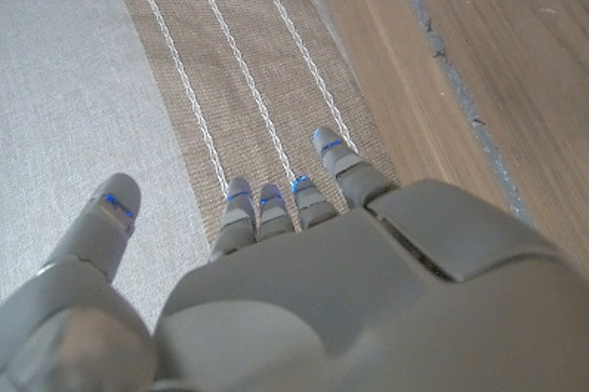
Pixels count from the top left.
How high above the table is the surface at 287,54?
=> 9.2 cm
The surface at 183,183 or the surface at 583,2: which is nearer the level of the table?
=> The surface at 583,2
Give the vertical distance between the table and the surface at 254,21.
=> 12.9 cm
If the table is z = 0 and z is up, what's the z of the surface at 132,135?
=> 39.8 cm
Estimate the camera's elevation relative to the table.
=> 14.2 cm
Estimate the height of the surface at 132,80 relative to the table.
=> 38.0 cm
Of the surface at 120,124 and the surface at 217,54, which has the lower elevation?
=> The surface at 217,54
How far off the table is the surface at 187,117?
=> 29.2 cm
